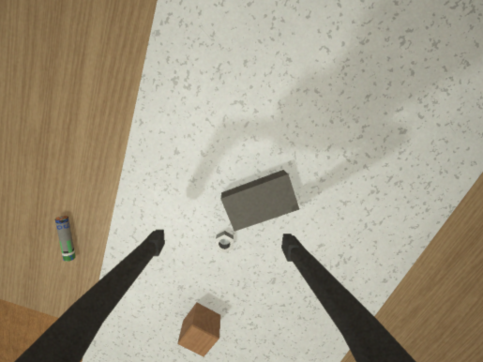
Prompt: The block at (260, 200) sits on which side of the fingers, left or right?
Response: Pretty sure it's right.

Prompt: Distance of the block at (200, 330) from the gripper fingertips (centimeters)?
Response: It's 10.6 centimetres.

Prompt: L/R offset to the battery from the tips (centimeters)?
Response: Something like 14.8 centimetres left.

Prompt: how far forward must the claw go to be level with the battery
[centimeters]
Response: Still 3.6 centimetres.

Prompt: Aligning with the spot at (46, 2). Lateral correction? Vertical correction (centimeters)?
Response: You'd go 12.8 centimetres left and 16.1 centimetres up.

